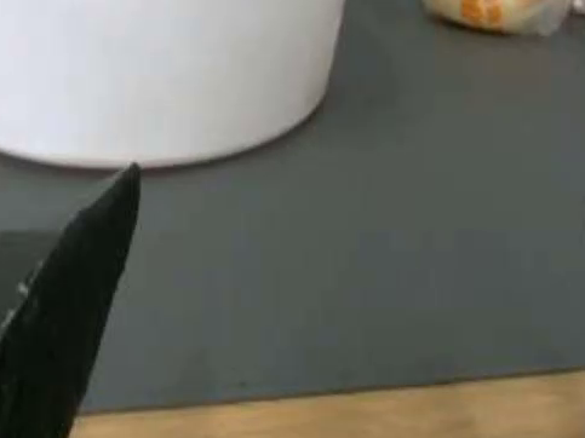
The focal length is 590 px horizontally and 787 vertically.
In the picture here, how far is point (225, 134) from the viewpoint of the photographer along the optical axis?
0.225 metres

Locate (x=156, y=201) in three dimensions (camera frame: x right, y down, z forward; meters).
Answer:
(-0.048, -0.005, 0.213)

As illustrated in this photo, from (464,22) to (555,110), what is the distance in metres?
0.112

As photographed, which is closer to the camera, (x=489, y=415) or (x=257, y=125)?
(x=489, y=415)

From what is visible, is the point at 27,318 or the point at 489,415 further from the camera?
the point at 489,415

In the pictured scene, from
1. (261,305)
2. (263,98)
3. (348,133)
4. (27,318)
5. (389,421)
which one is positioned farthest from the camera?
(348,133)

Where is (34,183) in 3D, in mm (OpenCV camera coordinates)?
(-92, -10, 214)

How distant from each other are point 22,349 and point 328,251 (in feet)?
0.401

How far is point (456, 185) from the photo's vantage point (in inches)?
9.15

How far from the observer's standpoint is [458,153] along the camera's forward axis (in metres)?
0.254

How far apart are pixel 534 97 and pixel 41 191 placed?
24.0 centimetres

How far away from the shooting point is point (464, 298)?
182mm

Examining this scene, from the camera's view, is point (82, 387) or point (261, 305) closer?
point (82, 387)

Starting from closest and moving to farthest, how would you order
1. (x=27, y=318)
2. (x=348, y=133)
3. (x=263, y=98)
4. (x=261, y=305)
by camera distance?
1. (x=27, y=318)
2. (x=261, y=305)
3. (x=263, y=98)
4. (x=348, y=133)

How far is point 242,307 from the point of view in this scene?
0.176 m

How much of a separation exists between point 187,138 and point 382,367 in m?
0.099

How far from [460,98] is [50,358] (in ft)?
0.822

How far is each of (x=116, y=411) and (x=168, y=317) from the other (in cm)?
2.9

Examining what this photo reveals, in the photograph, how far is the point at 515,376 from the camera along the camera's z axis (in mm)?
161

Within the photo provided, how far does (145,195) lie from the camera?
21.5 centimetres

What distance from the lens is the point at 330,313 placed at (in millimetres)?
176

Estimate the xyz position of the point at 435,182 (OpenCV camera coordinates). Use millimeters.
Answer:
(58, -11, 235)

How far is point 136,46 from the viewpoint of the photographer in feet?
0.640
